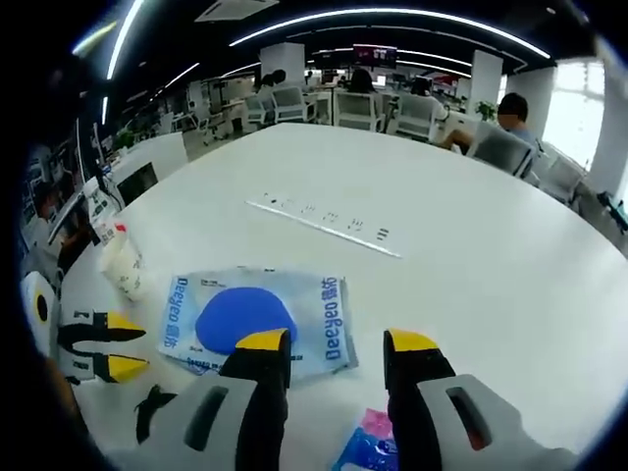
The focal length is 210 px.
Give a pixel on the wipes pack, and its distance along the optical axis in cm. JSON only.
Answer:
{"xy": [250, 319], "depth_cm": 18.6}

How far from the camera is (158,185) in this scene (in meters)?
0.498

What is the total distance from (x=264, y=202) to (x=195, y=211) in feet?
0.516

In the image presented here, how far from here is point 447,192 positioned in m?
0.395

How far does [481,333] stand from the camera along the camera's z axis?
6.78 inches

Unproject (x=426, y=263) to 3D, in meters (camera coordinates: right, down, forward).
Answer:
(0.133, 0.034, 0.255)

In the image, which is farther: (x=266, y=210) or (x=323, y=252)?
(x=266, y=210)

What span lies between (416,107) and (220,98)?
4432 millimetres

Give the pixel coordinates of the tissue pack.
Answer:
[368,446]

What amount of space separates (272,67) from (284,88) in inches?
87.19

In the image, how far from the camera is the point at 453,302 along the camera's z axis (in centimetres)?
20.8

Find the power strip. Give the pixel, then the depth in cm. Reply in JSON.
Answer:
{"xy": [324, 224], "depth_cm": 31.8}

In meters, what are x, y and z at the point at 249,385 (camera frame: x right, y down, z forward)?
(-0.029, 0.054, 0.058)

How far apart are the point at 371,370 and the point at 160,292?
0.294 m

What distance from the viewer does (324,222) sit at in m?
0.323

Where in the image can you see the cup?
[123, 267]

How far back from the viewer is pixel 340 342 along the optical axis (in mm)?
163

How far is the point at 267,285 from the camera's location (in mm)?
215

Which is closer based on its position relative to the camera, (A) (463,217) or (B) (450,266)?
(B) (450,266)

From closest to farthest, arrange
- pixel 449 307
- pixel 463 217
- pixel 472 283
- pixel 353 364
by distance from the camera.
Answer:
1. pixel 353 364
2. pixel 449 307
3. pixel 472 283
4. pixel 463 217

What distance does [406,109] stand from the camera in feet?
6.698
